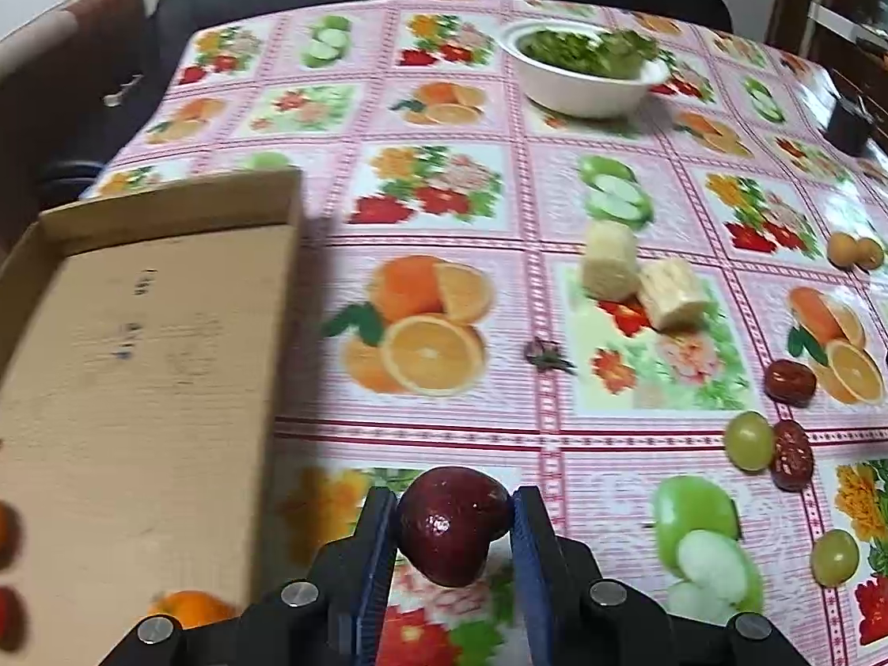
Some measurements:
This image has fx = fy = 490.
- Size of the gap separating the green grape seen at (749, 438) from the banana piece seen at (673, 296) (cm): 5.8
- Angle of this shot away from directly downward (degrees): 40
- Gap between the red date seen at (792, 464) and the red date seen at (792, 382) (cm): 2.2
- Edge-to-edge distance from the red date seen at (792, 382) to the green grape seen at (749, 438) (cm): 3.0
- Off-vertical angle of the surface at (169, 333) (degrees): 87
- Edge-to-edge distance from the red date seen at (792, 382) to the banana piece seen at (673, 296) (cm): 4.2
